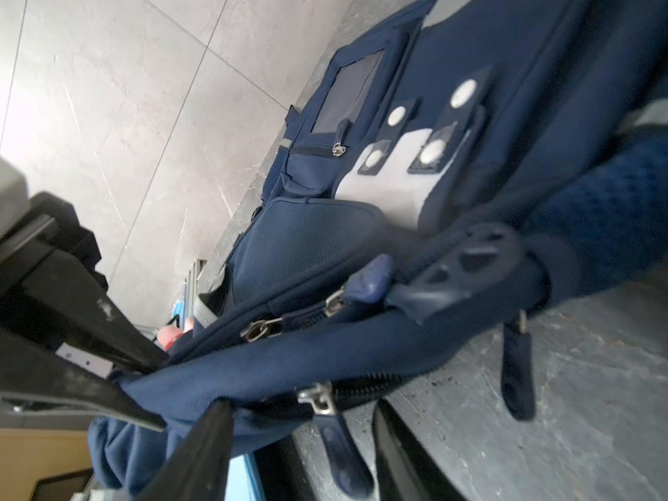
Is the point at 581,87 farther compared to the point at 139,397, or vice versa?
the point at 581,87

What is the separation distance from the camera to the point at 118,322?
0.393 ft

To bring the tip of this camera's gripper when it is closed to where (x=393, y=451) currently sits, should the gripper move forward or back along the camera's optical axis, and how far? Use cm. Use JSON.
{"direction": "back", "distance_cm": 2.0}

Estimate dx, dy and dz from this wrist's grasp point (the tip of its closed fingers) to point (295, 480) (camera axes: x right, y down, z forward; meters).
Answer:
(-0.022, 0.137, 0.148)

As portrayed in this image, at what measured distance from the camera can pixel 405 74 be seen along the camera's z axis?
0.233 metres

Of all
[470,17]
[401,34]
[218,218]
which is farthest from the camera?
[218,218]

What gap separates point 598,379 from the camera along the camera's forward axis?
140mm

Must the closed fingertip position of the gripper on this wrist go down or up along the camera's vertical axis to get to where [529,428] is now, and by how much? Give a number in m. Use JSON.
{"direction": "down", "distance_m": 0.032}

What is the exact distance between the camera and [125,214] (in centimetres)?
61.0

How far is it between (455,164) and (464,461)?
0.150 meters

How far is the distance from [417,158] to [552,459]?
15.2cm

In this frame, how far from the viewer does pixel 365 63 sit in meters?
0.313

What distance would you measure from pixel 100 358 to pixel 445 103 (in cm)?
23.0

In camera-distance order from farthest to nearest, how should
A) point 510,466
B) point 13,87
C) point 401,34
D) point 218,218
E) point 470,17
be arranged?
1. point 218,218
2. point 13,87
3. point 401,34
4. point 470,17
5. point 510,466

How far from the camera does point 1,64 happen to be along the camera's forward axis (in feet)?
1.349

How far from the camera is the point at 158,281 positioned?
730 mm

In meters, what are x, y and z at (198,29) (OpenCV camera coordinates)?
(-0.251, -0.383, 0.492)

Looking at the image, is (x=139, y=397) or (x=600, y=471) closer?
(x=139, y=397)

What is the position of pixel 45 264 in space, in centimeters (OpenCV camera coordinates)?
(-13.0, 0.6, 11.2)

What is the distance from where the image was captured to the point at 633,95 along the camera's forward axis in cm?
12.1

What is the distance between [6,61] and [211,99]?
1.079 ft

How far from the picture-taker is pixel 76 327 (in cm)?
11.1

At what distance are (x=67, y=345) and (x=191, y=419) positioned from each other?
0.286 ft

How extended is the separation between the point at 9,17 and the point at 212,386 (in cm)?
68.8

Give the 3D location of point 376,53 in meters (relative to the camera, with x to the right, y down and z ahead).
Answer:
(0.042, -0.194, 0.301)

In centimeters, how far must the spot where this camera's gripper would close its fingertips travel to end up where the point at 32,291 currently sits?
12.2
